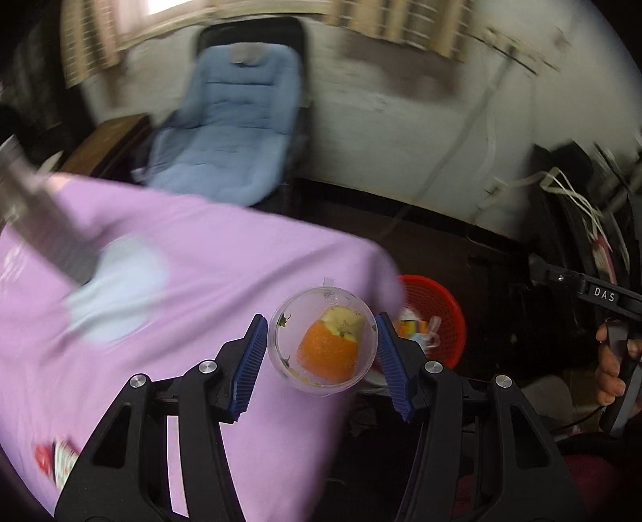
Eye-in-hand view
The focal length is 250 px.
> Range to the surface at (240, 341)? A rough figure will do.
Depth: 4 in.
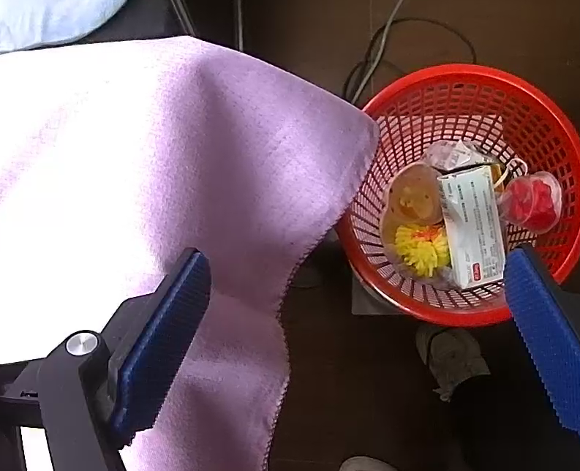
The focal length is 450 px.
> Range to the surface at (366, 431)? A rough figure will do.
Depth: 34 in.
